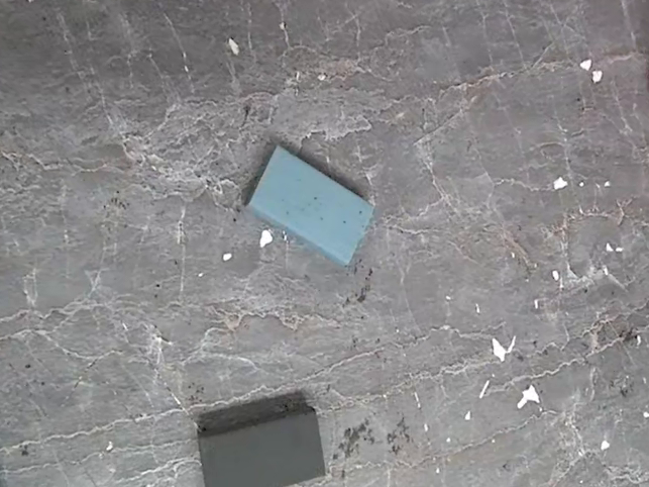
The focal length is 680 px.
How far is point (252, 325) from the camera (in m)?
0.255
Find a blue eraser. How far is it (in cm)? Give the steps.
Position in the image: (310, 217)
Edges: (257, 174), (364, 235)
Span in pixels = √((364 − 257)² + (235 − 174)²) = 123 px
Real span ≈ 4.5 cm
Depth = focal length × real span / span in pixels = 680 × 4.5 / 123 = 24.9 cm
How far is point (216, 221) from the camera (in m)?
0.251
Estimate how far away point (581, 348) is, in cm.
29.8
